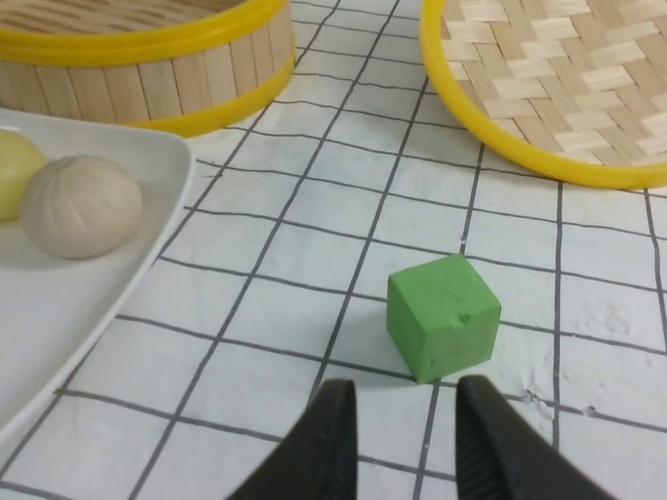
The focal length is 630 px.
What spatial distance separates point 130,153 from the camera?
35.5cm

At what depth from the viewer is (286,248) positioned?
31.9 cm

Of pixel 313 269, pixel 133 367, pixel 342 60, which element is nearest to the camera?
pixel 133 367

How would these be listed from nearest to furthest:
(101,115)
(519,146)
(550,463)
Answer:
(550,463) → (519,146) → (101,115)

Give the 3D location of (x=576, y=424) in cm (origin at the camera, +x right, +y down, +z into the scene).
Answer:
(9.5, 6.9, 24.1)

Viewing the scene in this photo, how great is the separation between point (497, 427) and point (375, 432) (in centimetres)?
15.5

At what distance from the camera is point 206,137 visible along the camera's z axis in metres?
0.40

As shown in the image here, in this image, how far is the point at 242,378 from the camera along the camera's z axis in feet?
0.85

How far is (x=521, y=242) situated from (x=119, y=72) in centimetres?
23.7

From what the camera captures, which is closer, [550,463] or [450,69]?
[550,463]

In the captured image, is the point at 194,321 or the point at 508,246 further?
the point at 508,246

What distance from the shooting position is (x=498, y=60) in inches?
16.04

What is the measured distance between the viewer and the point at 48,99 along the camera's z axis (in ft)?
1.22

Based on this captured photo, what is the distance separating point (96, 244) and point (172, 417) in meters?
0.10

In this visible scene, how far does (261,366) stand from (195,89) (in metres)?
0.19

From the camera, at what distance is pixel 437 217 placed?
13.24 inches

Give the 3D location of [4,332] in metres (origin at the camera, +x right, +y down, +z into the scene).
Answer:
(-0.139, 0.035, 0.278)

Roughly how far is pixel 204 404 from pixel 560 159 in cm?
23.4

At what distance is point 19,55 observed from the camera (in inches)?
13.99

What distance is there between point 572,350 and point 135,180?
0.22 meters

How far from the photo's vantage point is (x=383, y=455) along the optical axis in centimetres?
23.3

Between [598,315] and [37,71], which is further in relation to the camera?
[37,71]

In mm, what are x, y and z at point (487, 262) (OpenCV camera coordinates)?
(77, 6, 310)
